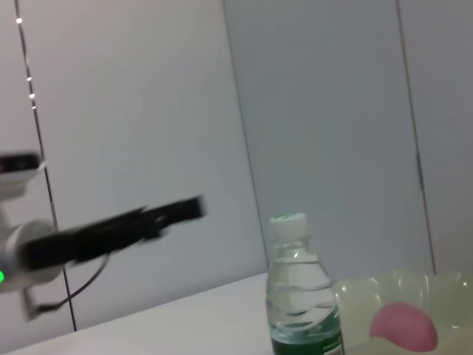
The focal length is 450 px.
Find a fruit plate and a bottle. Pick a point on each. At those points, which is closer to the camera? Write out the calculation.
Fruit plate: at (444, 296), depth ≈ 51.4 cm
Bottle: at (301, 302), depth ≈ 35.0 cm
Depths: 35.0 < 51.4
Closer to the camera: bottle
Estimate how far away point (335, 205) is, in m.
0.722
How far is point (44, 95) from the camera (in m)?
0.753
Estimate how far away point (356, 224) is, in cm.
68.7
